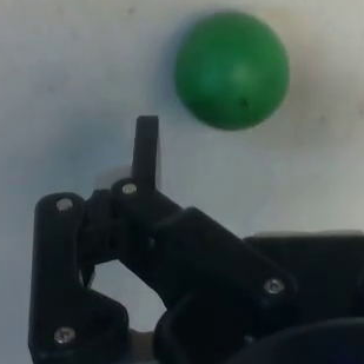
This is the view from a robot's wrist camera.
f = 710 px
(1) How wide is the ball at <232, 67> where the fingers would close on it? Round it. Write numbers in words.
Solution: Four centimetres
